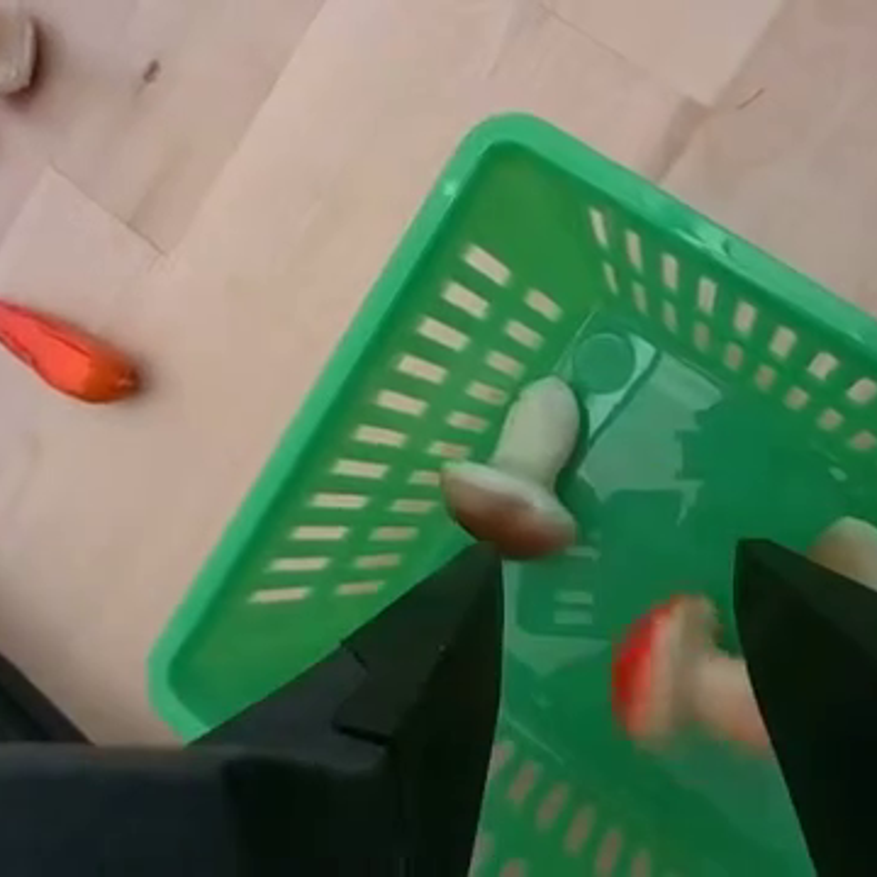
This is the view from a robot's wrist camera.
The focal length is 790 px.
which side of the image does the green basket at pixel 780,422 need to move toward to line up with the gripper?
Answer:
left
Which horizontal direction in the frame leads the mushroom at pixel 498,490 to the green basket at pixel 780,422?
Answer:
right
